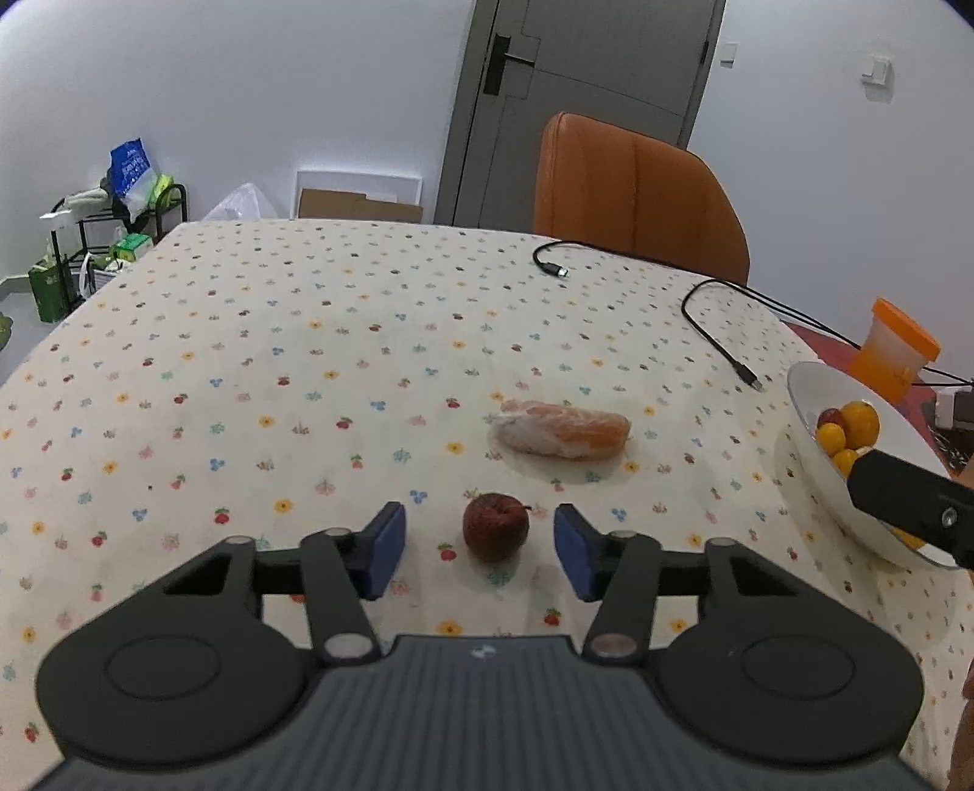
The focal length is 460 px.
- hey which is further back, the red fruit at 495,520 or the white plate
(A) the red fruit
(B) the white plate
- B
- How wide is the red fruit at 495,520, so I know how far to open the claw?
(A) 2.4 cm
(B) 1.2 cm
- A
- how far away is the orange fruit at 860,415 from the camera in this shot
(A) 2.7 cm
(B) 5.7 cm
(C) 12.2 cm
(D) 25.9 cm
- D
